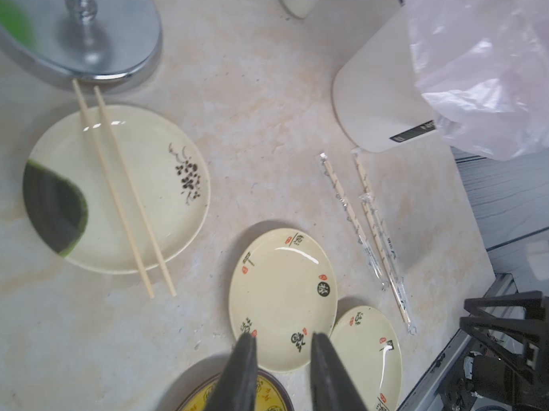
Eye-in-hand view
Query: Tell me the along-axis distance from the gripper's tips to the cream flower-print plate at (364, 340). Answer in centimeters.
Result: 18.6 cm or so.
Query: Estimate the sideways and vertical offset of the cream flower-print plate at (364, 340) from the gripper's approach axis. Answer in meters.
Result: Go 0.124 m right and 0.258 m down.
